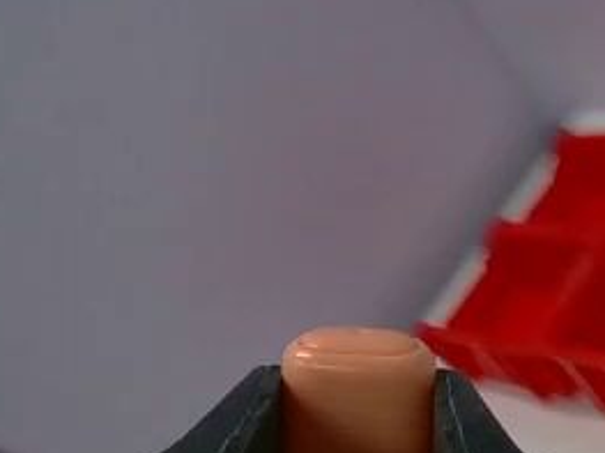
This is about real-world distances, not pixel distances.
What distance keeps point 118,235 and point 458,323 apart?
31.1 centimetres

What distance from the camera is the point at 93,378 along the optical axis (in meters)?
0.799

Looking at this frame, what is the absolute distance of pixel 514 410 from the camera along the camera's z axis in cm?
71.9

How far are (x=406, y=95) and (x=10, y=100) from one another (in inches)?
15.46

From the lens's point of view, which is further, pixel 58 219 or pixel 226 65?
pixel 226 65

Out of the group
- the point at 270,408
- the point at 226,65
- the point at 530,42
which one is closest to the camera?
the point at 270,408

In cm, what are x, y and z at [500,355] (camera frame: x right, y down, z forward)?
(15.1, 9.8, 67.3)

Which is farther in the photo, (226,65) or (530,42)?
(530,42)

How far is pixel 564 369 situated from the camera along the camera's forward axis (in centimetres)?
62.7

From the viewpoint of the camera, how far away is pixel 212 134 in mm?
850

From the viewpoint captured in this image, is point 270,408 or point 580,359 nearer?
point 270,408

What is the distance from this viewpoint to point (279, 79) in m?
0.881

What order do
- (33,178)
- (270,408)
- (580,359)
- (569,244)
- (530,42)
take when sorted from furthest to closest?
1. (530,42)
2. (33,178)
3. (569,244)
4. (580,359)
5. (270,408)

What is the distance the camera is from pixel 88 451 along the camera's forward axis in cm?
79.6

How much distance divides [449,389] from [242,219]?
0.742 m

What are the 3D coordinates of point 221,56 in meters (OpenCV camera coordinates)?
(-0.072, -0.156, 0.854)

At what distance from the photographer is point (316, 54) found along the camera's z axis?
2.951 ft

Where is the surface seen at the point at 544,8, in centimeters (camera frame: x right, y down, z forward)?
(24.7, -22.2, 91.2)

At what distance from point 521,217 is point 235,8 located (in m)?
0.356

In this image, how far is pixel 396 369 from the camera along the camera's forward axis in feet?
0.437

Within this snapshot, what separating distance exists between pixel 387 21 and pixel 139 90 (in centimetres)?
27.8

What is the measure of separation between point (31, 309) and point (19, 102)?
171 millimetres

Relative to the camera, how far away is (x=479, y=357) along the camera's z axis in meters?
0.720
